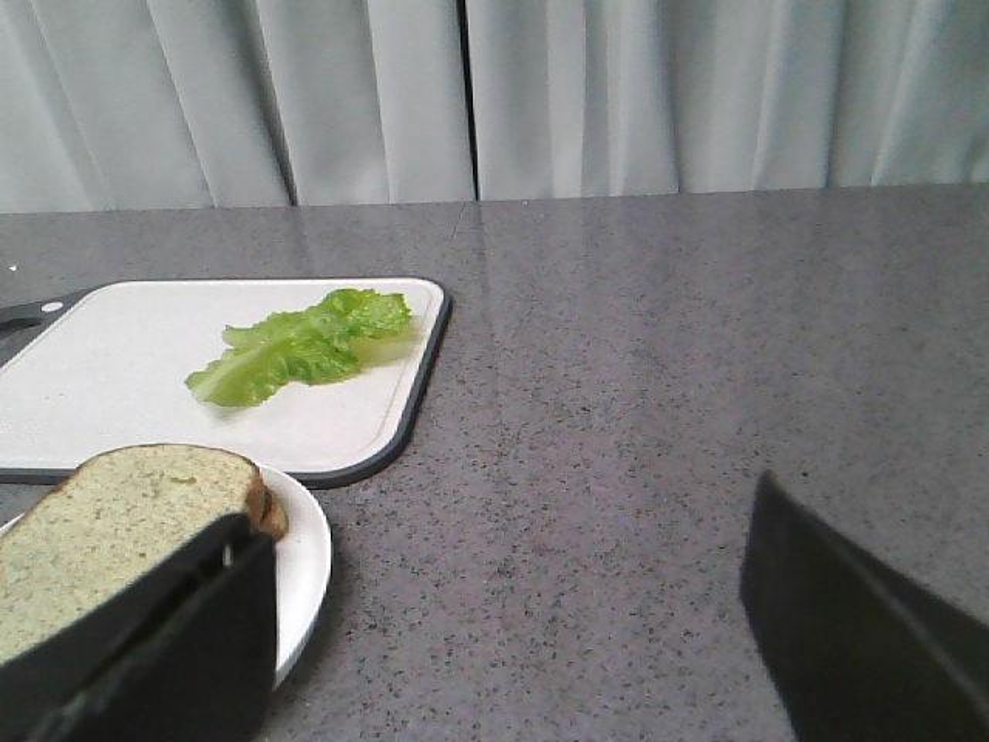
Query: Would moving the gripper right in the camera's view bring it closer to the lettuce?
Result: no
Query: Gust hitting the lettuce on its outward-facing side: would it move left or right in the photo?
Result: right
